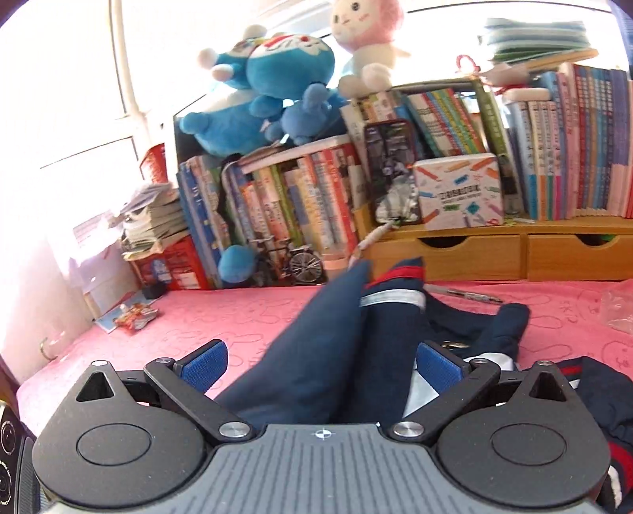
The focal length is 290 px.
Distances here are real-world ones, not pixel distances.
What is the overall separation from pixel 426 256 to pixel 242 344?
302 millimetres

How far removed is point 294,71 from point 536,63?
0.38 metres

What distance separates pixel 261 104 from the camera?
1.486ft

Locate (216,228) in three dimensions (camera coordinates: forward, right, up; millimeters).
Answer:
(575, -218, 88)

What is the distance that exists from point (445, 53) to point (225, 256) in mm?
552

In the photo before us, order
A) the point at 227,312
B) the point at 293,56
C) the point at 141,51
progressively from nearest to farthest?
the point at 293,56 → the point at 227,312 → the point at 141,51

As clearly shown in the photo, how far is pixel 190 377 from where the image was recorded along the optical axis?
9.3 cm

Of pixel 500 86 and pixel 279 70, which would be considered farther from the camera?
pixel 279 70

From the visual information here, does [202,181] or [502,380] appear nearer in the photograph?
[502,380]

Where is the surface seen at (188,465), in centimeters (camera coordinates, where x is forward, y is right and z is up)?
(4.1, -2.4, -3.5)

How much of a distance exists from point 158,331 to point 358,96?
573mm

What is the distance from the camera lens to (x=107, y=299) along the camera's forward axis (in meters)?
0.71

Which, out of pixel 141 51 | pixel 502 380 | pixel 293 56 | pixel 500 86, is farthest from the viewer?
pixel 141 51

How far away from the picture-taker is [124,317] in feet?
1.95

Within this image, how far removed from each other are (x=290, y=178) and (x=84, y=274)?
2.165 feet

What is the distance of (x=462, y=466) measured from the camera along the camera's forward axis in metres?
0.04

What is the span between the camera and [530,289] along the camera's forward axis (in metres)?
0.34

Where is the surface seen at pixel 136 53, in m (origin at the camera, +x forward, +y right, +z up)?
(0.647, -0.637, 0.748)

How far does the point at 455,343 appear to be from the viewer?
0.995ft

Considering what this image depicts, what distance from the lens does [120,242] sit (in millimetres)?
692

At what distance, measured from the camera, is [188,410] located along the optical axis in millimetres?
61

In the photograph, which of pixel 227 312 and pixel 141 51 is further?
pixel 141 51

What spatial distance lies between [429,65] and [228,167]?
16.08 inches
